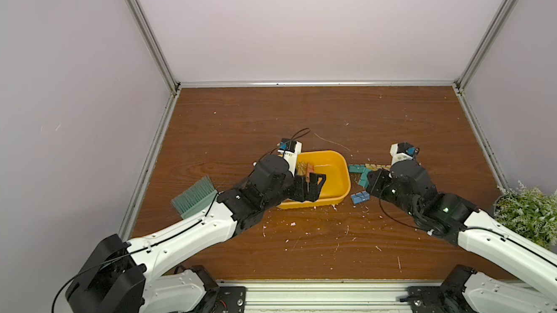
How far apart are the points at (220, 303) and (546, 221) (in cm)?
78.6
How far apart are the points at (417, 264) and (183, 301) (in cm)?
57.1
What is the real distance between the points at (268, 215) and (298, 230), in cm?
9.9
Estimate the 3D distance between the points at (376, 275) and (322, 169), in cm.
33.6
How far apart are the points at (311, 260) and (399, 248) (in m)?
0.243
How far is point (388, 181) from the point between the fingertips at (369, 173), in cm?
10.7
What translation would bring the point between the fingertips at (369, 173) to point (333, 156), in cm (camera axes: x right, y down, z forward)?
-8.0, -2.6, 12.8
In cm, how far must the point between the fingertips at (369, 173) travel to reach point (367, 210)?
15.6
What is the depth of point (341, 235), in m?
0.853
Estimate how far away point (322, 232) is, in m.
0.860
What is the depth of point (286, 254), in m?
0.826
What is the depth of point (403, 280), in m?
0.780
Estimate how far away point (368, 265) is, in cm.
80.8
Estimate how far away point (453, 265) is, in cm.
70.6
